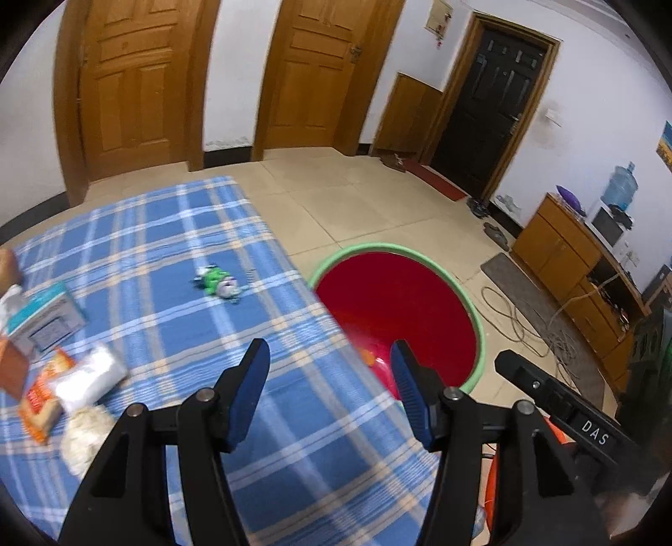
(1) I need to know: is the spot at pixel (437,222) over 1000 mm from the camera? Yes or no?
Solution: yes
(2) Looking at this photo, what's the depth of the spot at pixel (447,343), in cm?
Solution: Its depth is about 36.4 cm.
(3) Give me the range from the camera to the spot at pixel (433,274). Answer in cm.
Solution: Roughly 37.1 cm.
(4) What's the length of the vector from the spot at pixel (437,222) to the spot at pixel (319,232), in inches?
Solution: Close to 35.6 in.
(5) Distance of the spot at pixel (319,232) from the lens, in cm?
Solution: It's about 125.4 cm away.
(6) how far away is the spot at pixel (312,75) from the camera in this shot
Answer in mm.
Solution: That's 1540 mm.
